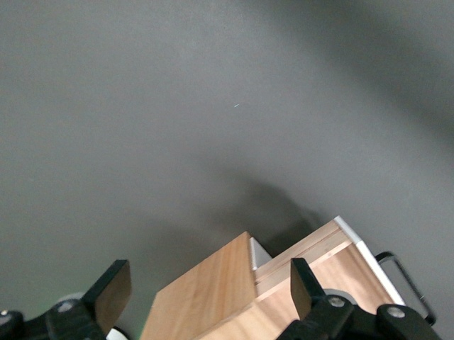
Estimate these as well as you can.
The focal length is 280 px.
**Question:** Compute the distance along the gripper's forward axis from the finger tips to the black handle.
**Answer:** about 239mm

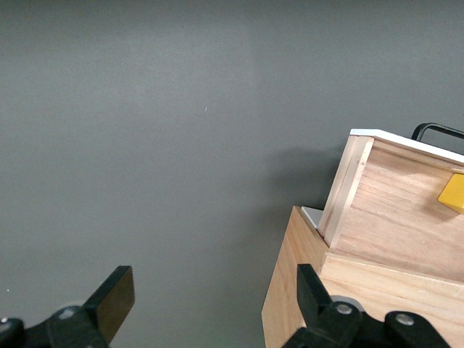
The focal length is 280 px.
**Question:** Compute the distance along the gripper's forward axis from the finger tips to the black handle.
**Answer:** about 226mm

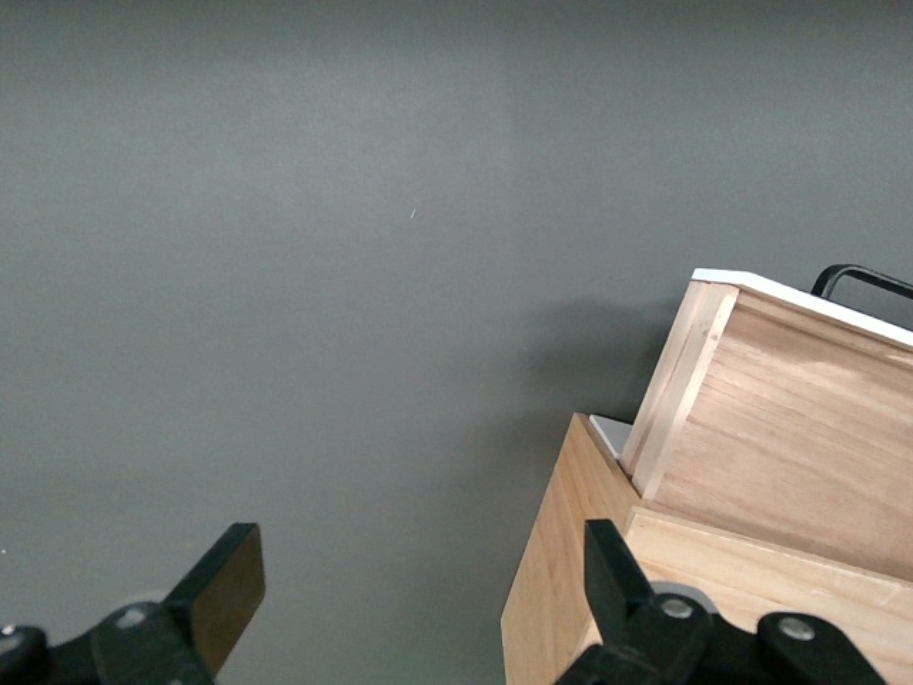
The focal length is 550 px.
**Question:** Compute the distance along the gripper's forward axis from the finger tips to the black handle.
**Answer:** about 229mm

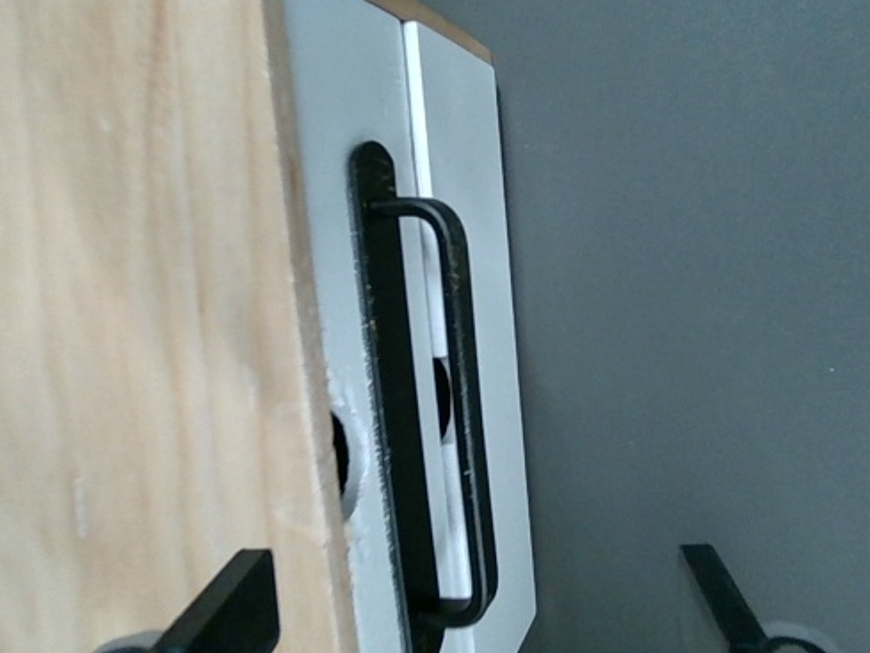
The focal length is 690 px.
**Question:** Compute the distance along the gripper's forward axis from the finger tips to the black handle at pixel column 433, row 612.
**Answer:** about 103mm

